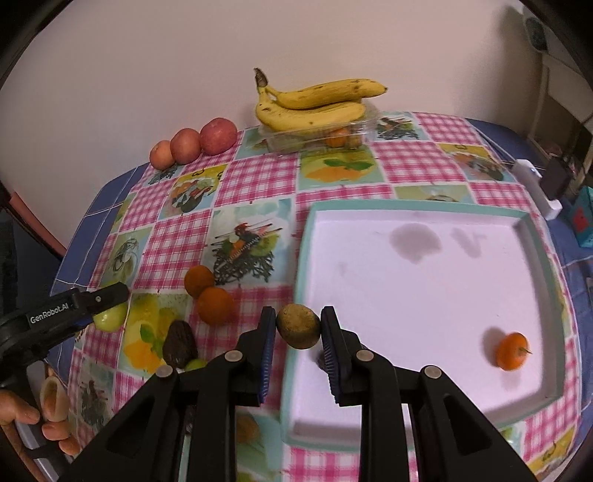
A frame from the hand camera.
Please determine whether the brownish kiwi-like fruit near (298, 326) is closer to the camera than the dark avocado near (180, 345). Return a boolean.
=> True
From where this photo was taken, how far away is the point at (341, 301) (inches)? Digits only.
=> 8
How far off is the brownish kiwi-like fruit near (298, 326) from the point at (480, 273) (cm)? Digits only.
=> 21
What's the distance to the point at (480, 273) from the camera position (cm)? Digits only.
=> 18
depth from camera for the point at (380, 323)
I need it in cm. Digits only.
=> 19
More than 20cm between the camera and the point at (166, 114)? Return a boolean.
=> True
